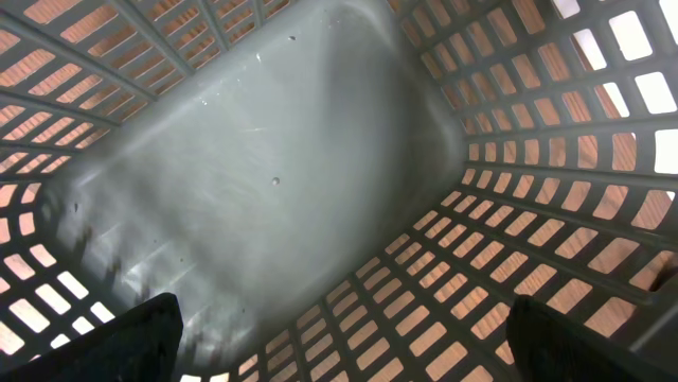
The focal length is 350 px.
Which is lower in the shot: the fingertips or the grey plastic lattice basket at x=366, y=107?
The fingertips.

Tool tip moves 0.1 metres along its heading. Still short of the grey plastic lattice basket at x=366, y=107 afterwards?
Yes.

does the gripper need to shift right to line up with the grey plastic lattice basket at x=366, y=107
Yes.

